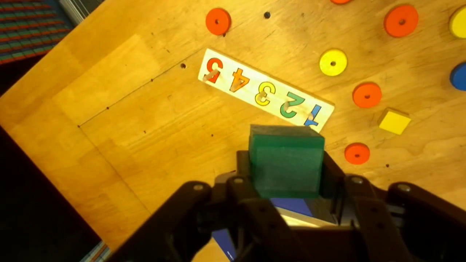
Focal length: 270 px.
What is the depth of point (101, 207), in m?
0.68
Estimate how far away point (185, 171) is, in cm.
55.0
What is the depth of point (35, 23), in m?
1.13
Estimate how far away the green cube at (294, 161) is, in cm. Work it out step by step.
Physical size ≈ 4.0 cm
Opposite edges: (250, 161), (322, 162)
Size in pixels = √((322 − 250)² + (162 − 161)²) = 72 px
Depth = focal length × physical size ÷ size in pixels = 270 × 4.0 ÷ 72 = 15.0 cm
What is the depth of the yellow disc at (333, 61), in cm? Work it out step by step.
Physical size ≈ 3.7 cm
Opposite edges: (333, 49), (333, 75)
Size in pixels = 75 − 49 = 26 px
Depth = focal length × physical size ÷ size in pixels = 270 × 3.7 ÷ 26 = 38.4 cm
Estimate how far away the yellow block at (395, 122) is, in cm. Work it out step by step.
Physical size ≈ 3.6 cm
Opposite edges: (381, 117), (406, 126)
Size in pixels = √((406 − 381)² + (126 − 117)²) = 27 px
Depth = focal length × physical size ÷ size in pixels = 270 × 3.6 ÷ 27 = 36.0 cm
